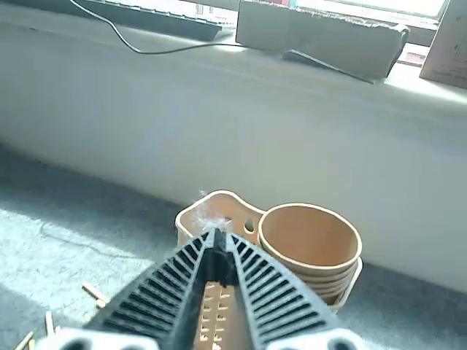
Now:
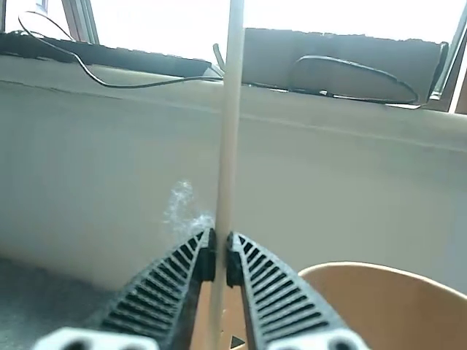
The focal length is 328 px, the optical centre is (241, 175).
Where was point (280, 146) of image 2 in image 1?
[276, 99]
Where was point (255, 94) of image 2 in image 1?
[258, 60]
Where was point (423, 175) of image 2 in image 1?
[381, 128]
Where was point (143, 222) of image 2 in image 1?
[170, 150]
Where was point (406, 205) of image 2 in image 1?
[367, 149]
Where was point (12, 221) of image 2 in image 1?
[65, 144]
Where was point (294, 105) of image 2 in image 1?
[287, 72]
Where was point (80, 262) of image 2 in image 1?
[124, 177]
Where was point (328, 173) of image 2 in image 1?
[312, 122]
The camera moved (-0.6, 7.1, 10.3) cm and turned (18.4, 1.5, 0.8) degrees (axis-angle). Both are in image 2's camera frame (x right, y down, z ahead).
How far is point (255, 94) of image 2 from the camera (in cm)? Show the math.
Same point in image 1: (258, 60)
Lens distortion: small
With the camera's turn undone = (258, 60) rotated by (-18.4, -1.5, -0.8) degrees = (248, 170)
Disparity in y = 170 - 94 = 76 px
Pixels from centre = 170 - 175 = -5 px
Depth = (focal length * move down - pixels from centre * move ahead) / disparity = (328 * 7.1 - (-5) * 10.3) / 76 = (2328.8 - (-51.5)) / 76 = 2380.3 / 76 = 31.3 cm
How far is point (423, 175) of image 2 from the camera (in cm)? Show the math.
Same point in image 1: (381, 128)
Lens distortion: small
With the camera's turn undone = (381, 128) rotated by (-18.4, -1.5, -0.8) degrees = (372, 232)
Disparity in y = 232 - 175 = 57 px
Pixels from centre = 232 - 175 = 57 px
Depth = (focal length * move down - pixels from centre * move ahead) / disparity = (328 * 7.1 - 57 * 10.3) / 57 = (2328.8 - 587.1) / 57 = 1741.7 / 57 = 30.6 cm
